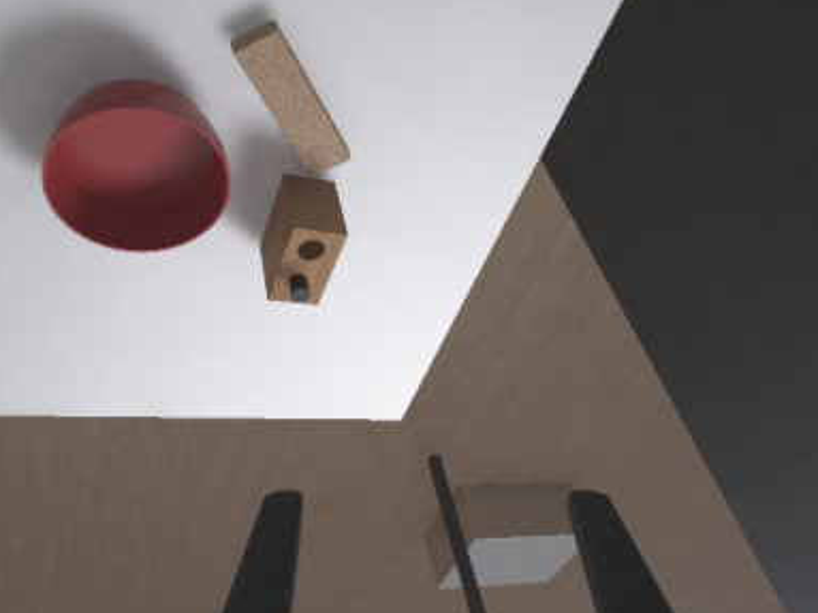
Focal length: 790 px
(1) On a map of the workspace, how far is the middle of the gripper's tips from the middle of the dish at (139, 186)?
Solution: 0.19 metres
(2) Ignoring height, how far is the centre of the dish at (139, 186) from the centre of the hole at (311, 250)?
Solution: 0.11 metres
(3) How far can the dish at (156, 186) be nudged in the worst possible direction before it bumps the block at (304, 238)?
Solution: 0.04 metres
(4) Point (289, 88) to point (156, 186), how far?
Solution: 0.11 metres
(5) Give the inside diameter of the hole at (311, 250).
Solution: 0.02 metres
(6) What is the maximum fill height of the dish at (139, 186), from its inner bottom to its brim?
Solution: 0.04 metres
